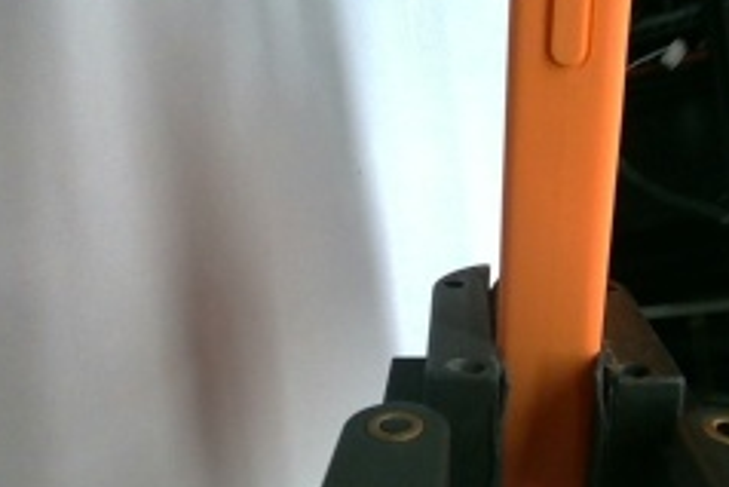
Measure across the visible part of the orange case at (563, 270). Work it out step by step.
Actual span ≈ 1.2 cm
Edges: (505, 268), (606, 272)
Span in the image = √((606 − 505)² + (272 − 268)²) = 101 px
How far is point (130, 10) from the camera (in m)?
0.134
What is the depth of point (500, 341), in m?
0.080
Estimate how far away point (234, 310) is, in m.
0.150
